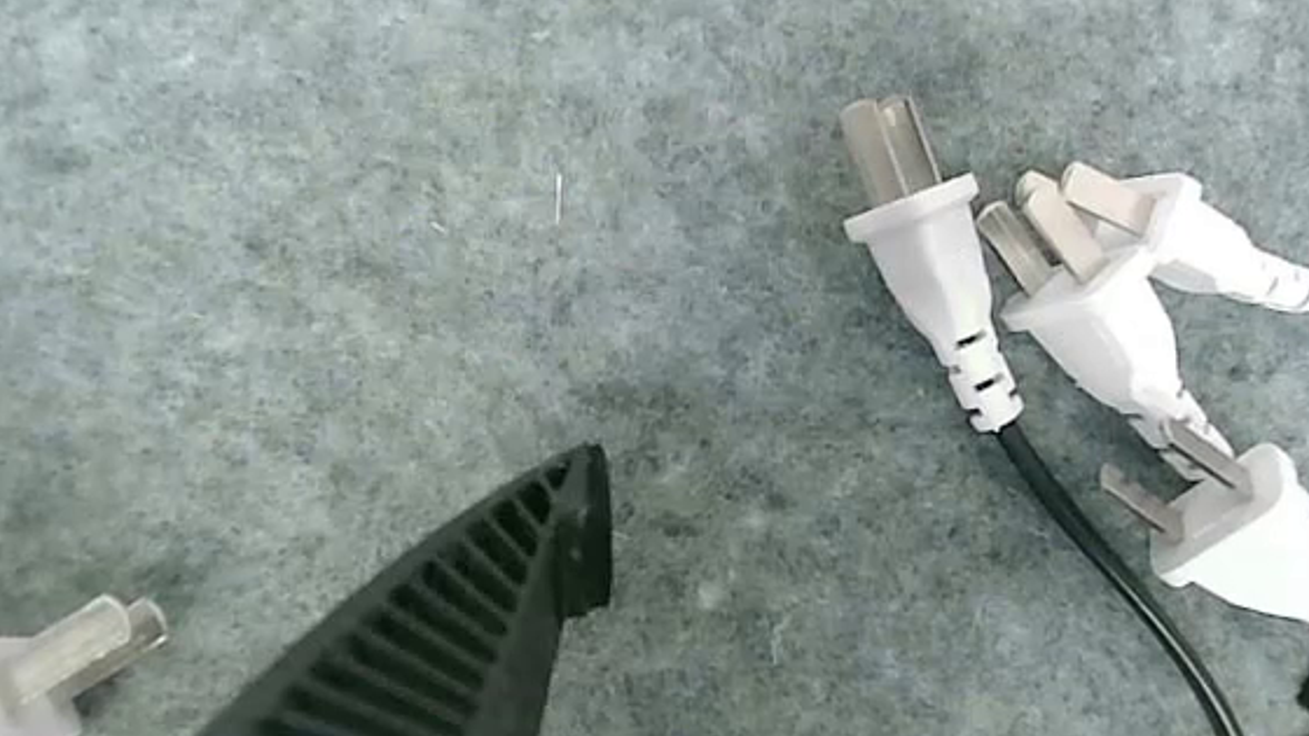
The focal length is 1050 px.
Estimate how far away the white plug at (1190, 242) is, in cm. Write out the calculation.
Physical size ≈ 1.3 cm
Opposite edges: (1163, 282), (1213, 209)
Apparent size = √((1213 - 1163)² + (282 - 209)²) = 88 px
Depth = focal length × physical size / apparent size = 1050 × 1.3 / 88 = 15.5 cm
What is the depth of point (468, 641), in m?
0.098
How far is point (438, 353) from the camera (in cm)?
15.9
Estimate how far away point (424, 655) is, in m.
0.096
